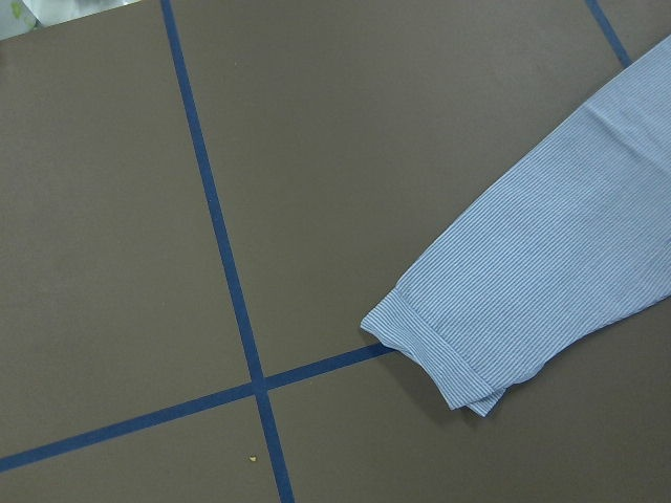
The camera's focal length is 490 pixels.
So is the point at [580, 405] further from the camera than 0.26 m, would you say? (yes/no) Yes.
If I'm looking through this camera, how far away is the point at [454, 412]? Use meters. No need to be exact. 0.37 m.
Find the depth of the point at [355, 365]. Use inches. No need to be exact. 15 in.
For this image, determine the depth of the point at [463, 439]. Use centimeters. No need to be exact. 37 cm.
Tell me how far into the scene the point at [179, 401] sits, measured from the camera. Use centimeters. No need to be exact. 38 cm.
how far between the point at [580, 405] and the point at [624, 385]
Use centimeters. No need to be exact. 4 cm.
